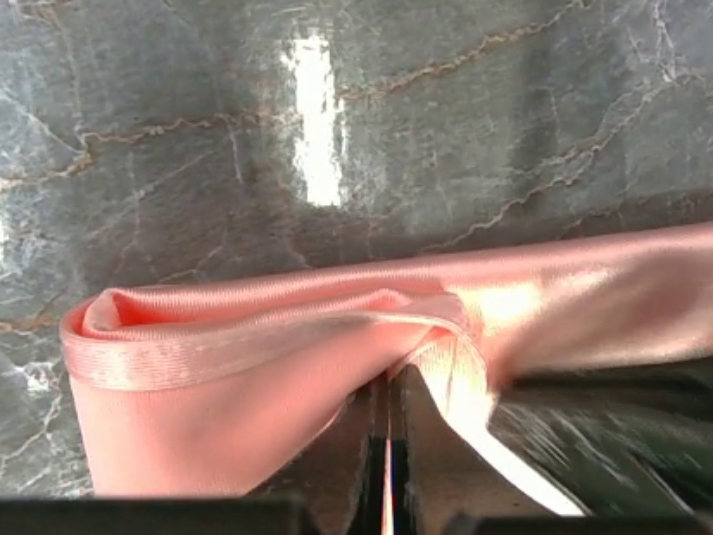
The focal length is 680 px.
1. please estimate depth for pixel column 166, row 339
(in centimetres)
The camera is 12.8 cm from pixel column 166, row 339.
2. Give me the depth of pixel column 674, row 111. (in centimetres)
Close to 14.9 cm.
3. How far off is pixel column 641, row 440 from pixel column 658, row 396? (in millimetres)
~15 mm
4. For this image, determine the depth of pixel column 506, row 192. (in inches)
Somewhere near 5.7 in.
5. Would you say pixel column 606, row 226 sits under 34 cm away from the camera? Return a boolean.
true
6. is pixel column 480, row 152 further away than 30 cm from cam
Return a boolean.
false
